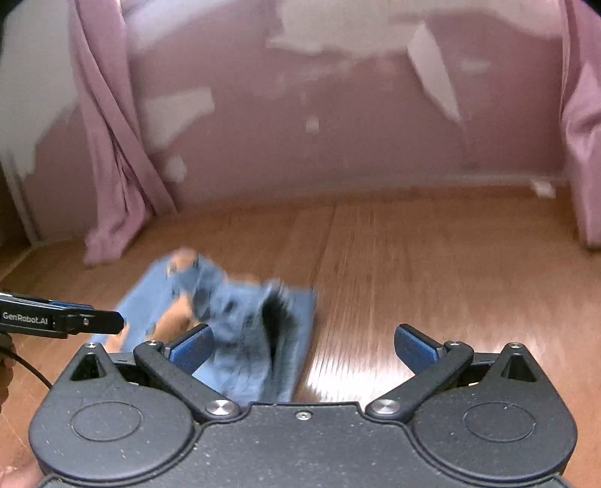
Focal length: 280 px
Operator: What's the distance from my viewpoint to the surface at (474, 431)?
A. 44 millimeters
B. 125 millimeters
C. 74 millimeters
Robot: A. 44 millimeters
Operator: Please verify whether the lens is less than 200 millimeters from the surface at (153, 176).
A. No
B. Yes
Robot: A. No
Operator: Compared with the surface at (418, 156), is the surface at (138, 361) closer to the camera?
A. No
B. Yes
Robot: B. Yes
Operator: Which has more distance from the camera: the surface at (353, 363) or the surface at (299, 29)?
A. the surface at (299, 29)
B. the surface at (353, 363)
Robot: A. the surface at (299, 29)
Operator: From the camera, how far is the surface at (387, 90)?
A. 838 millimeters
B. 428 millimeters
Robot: B. 428 millimeters
